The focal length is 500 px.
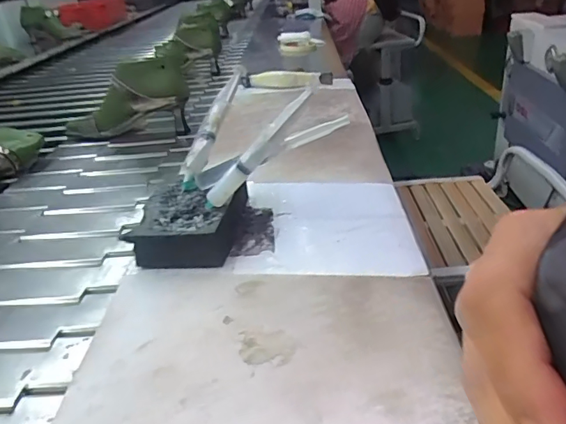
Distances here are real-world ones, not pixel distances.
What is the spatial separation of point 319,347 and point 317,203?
0.21 metres

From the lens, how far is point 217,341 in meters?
0.34

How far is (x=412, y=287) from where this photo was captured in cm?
37.8

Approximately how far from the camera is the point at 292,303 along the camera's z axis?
0.37 m

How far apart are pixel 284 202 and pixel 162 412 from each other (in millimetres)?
263

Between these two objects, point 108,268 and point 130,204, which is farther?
point 130,204

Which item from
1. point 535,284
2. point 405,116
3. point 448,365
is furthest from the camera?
point 405,116

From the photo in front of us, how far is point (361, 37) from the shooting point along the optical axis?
2.35 m

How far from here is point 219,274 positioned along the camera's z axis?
40.8 cm

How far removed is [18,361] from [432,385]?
0.34 meters

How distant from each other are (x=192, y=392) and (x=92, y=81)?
163.9 cm

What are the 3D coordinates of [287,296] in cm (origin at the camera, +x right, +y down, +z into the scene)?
(0.4, 6.4, 37.7)

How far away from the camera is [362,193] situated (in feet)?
1.75

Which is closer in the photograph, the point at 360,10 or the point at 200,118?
the point at 200,118

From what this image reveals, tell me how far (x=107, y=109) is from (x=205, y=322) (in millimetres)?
661

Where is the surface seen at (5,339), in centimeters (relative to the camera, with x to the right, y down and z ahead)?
(-24.6, 11.3, 44.4)

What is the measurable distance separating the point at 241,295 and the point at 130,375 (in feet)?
0.33

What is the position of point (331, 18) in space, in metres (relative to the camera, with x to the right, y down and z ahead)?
(0.223, -0.896, 2.310)

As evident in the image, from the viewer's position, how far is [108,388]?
0.31m

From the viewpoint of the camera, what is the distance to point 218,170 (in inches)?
19.01

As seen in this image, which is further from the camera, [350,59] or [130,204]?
[350,59]

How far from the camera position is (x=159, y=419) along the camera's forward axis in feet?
0.94

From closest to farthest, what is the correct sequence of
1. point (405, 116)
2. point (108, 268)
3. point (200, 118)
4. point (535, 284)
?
point (535, 284)
point (108, 268)
point (200, 118)
point (405, 116)
